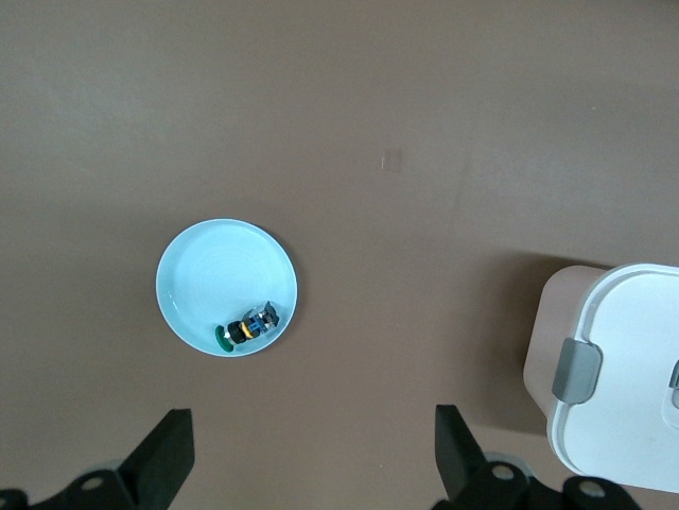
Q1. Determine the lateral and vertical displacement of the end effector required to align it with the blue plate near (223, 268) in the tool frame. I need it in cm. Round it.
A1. 15 cm to the left, 2 cm up.

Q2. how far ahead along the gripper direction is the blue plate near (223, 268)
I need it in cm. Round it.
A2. 39 cm.

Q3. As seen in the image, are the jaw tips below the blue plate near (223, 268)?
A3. Yes.

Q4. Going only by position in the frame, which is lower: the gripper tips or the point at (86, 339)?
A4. The gripper tips.

